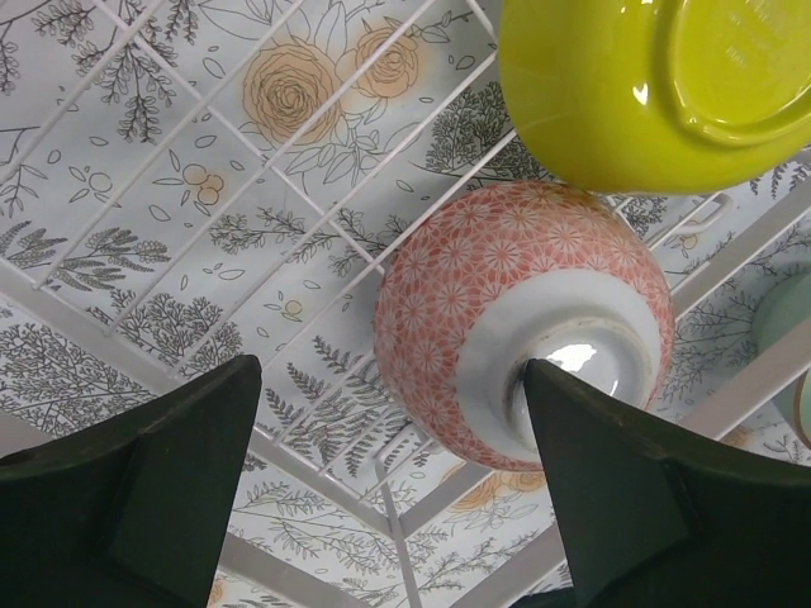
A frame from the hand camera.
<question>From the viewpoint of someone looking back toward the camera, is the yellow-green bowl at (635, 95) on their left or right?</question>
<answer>Left</answer>
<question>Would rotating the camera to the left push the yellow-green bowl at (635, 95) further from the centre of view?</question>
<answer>Yes</answer>
